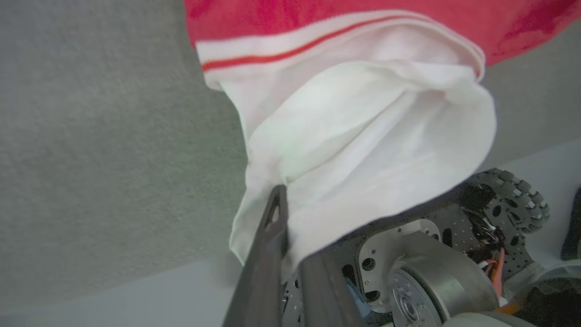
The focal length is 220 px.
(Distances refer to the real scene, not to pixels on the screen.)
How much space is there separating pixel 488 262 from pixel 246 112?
66.0cm

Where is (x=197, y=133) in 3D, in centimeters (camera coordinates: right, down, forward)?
(-5.3, -1.3, 12.6)

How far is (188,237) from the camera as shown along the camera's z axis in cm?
15.4

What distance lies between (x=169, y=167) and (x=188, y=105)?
40 millimetres

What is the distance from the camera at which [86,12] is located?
0.336 feet

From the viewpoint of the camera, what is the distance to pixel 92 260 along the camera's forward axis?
0.486 ft

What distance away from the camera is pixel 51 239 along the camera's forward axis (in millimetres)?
136

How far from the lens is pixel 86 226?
0.449 feet

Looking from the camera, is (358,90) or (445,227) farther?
(445,227)

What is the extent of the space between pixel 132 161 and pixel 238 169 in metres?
0.061

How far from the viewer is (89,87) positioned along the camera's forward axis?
0.365ft

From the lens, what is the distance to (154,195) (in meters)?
0.136

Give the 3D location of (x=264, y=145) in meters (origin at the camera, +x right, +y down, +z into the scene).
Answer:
(-0.013, -0.005, 0.113)

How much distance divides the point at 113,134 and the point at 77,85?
3.0 cm

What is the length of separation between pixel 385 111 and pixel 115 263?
0.676ft

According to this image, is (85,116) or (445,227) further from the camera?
(445,227)

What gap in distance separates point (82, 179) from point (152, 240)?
58 mm

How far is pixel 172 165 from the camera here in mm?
131

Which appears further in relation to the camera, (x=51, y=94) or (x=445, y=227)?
(x=445, y=227)

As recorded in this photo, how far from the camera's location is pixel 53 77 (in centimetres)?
10.8

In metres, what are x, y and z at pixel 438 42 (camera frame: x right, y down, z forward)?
(0.080, -0.061, 0.115)
